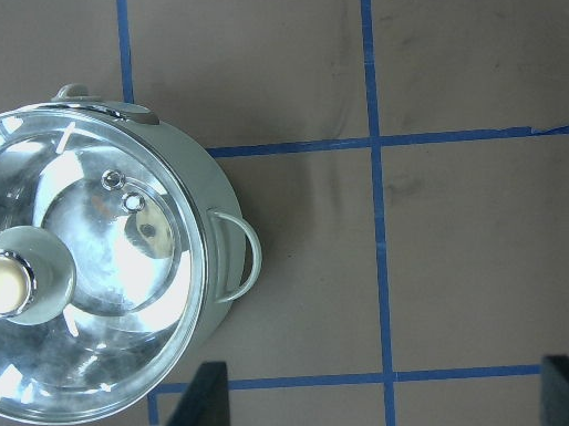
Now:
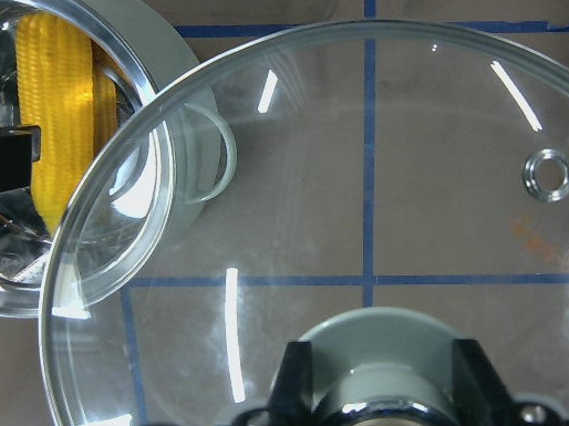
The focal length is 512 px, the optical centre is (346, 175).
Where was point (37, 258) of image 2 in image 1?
[76, 365]
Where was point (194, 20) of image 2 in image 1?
[222, 143]
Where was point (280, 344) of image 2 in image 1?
out of view
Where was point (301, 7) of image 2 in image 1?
[314, 127]
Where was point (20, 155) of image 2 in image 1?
moved
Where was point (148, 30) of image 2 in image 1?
[185, 153]
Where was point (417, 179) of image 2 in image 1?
[428, 275]
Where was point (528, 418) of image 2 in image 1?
on the gripper
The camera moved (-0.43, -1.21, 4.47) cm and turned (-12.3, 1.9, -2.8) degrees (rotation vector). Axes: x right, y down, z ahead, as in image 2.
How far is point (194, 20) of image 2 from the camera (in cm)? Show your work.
In image 1: (222, 143)
Lens distortion: small
Corrected for the turn = (222, 143) rotated by (12.3, -1.9, 2.8) degrees = (203, 22)
Shift in x = 203 − 194 = 9 px, too small to triangulate
Depth by eye ≈ 44.2 cm
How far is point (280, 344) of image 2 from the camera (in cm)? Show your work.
In image 1: out of view, so can't triangulate
Depth by eye ≈ 43.5 cm
